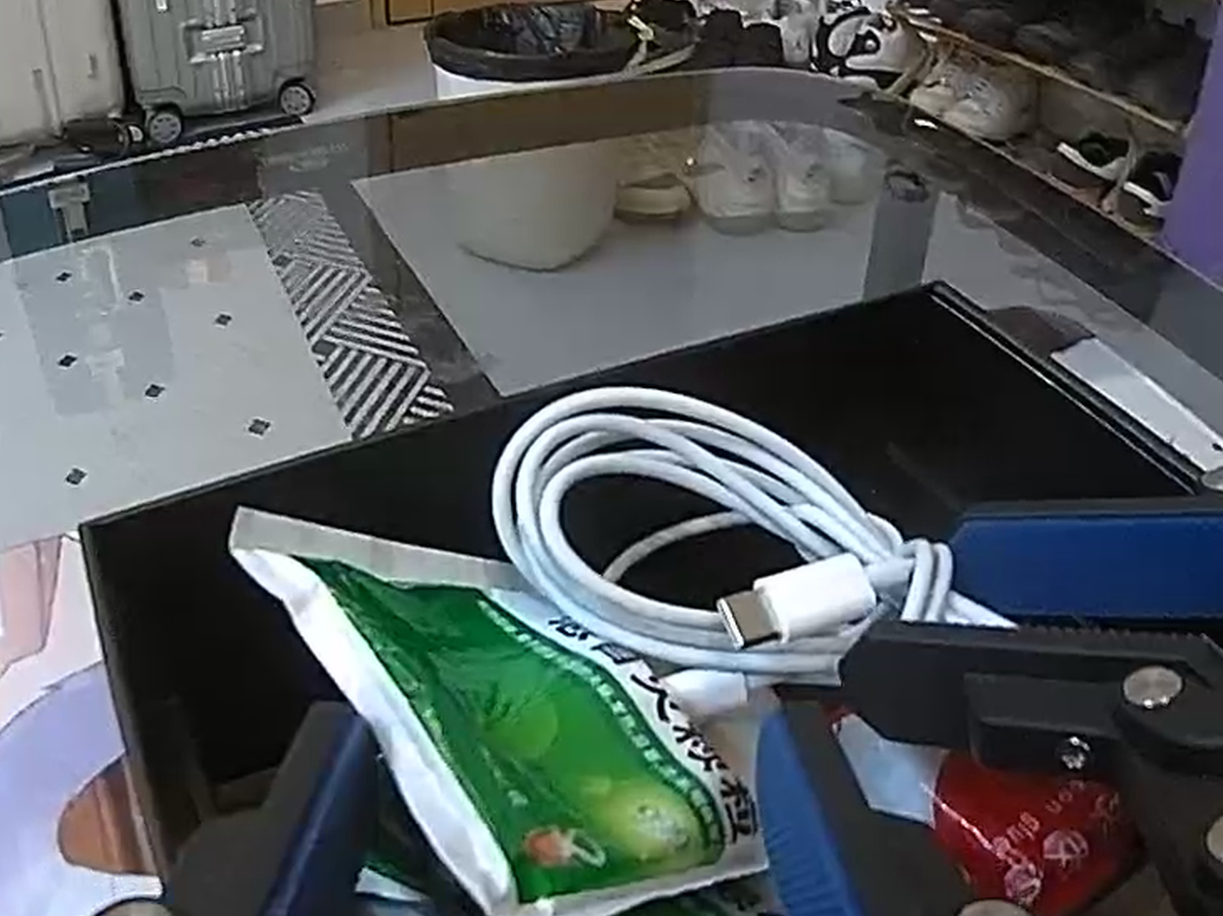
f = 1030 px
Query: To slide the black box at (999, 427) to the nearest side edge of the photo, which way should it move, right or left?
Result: Right.
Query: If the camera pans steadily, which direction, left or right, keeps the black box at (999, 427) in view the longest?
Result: Right.
